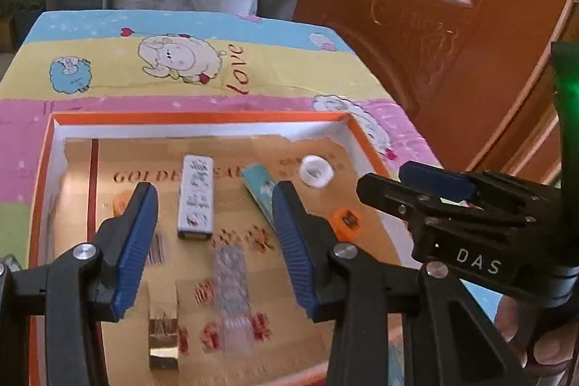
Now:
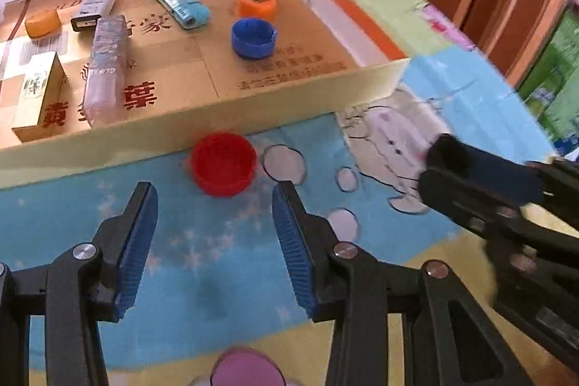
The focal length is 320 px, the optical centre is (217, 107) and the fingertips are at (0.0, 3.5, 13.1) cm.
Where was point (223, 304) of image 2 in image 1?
out of view
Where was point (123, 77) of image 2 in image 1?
[248, 319]
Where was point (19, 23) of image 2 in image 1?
[94, 182]
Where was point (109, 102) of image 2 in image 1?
[249, 355]
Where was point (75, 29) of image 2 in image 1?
[181, 237]
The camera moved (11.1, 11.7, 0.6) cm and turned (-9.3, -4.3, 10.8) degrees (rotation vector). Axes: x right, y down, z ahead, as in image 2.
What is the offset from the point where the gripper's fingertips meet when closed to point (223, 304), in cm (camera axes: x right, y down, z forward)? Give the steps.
In image 1: out of view, so can't triangulate
Depth by eye ≈ 11.2 cm
Right of the camera ≈ 0.3 cm
Down from the camera ≈ 8.0 cm
From the fingertips = (right, down, depth) - fingertips = (0.3, 8.0, 11.2) - (0.0, 3.5, 13.1) = (0.3, 4.5, -1.9) cm
Would the fingertips close on that exact spot? no
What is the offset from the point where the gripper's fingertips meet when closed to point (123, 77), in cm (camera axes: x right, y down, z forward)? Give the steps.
In image 1: (248, 319)
Lens distortion: too large to triangulate
Depth by eye ≈ 18.2 cm
Right of the camera ≈ -5.5 cm
Down from the camera ≈ -1.8 cm
From the fingertips = (right, down, depth) - fingertips = (-5.5, -1.8, 18.2) - (0.0, 3.5, 13.1) = (-5.5, -5.3, 5.1) cm
Would the fingertips close on that exact spot? no
